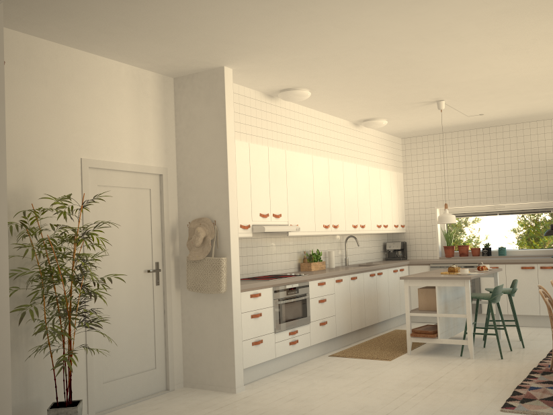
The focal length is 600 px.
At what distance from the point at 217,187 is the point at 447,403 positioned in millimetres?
2646

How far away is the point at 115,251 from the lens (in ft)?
16.5

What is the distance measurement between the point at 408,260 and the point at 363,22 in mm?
5402

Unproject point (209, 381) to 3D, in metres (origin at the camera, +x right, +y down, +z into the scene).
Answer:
(-0.60, 1.57, 5.38)

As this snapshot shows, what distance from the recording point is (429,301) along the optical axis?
656cm

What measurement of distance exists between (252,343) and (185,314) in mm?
674

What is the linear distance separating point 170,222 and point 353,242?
12.5ft

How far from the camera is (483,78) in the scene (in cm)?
607

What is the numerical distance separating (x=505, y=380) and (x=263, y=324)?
2.26m

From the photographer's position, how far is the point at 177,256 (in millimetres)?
5597

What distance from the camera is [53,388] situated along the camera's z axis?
14.5 feet

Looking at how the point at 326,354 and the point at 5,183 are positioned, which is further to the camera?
the point at 326,354

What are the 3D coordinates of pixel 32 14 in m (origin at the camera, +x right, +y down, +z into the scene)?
(-1.63, -1.29, 4.07)

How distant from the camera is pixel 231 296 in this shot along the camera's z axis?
17.3 feet

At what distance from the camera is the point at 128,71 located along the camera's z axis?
524 centimetres

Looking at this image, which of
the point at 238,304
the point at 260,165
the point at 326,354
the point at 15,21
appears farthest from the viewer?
the point at 326,354

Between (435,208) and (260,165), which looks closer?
(260,165)

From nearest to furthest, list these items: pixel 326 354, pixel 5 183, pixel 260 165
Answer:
pixel 5 183, pixel 260 165, pixel 326 354

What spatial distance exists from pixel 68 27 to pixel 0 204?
2446 mm

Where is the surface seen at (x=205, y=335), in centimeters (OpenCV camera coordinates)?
(-65, 116, 542)

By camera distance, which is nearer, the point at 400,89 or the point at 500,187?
the point at 400,89

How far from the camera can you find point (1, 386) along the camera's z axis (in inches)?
88.2

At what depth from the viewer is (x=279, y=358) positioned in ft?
19.7
